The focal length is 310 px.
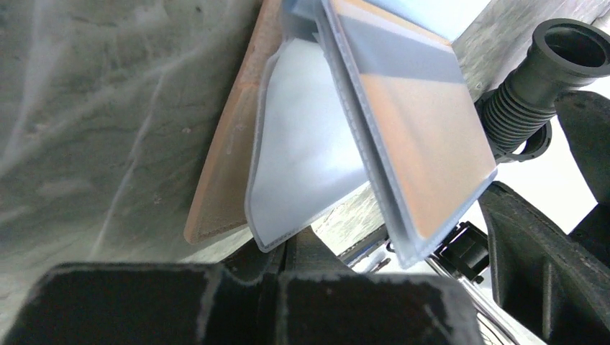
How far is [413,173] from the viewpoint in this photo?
0.067 m

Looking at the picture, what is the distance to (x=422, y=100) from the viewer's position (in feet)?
0.270

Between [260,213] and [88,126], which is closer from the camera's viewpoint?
[88,126]

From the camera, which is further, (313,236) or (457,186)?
(313,236)

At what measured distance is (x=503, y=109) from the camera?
245 millimetres

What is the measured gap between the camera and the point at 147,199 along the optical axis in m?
0.084

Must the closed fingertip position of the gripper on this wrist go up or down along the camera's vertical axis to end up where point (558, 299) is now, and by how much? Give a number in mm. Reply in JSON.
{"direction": "down", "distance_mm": 33}

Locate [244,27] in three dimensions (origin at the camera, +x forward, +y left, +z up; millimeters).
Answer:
(67, 13, 32)

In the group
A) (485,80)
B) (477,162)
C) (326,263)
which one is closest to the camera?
(326,263)

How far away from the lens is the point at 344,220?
257mm

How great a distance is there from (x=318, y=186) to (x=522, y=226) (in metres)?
0.076

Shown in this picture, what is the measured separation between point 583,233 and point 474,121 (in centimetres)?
10.1

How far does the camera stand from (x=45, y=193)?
0.063 metres

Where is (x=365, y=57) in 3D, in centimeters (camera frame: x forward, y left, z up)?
(6.6, -1.3, 2.5)

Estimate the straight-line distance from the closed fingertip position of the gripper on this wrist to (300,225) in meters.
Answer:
0.041

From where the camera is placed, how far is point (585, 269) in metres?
0.104

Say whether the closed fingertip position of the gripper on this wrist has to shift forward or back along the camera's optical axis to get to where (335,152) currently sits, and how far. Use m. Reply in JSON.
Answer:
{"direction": "back", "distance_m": 0.033}

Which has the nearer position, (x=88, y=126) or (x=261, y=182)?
(x=88, y=126)

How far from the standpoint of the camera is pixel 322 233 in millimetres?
240

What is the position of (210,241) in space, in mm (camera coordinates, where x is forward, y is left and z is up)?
(125, 38, -27)

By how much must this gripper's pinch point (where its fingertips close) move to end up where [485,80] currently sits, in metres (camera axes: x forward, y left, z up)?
(0.095, -0.151, 0.092)

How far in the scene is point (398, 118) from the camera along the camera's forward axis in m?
0.069

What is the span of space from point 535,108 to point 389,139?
0.227m

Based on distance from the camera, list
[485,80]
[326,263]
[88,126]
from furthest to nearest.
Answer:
[485,80]
[326,263]
[88,126]

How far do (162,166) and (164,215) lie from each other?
22 millimetres

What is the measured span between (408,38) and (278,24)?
1.61 inches
